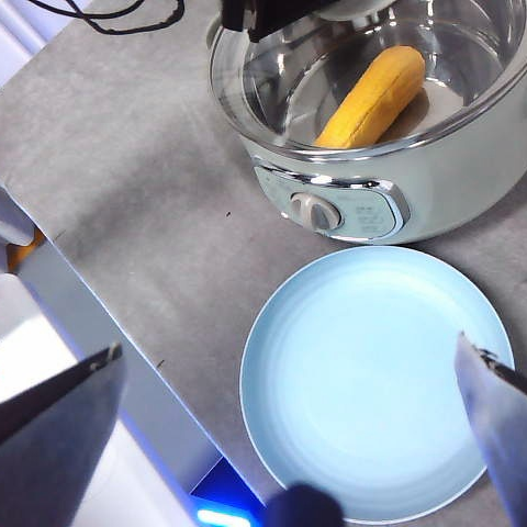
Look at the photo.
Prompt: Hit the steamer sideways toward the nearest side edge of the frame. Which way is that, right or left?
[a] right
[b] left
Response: a

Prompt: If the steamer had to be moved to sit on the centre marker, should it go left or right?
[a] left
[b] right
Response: a

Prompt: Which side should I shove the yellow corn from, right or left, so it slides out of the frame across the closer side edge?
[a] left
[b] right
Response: a

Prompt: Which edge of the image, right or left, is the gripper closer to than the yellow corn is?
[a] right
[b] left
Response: b

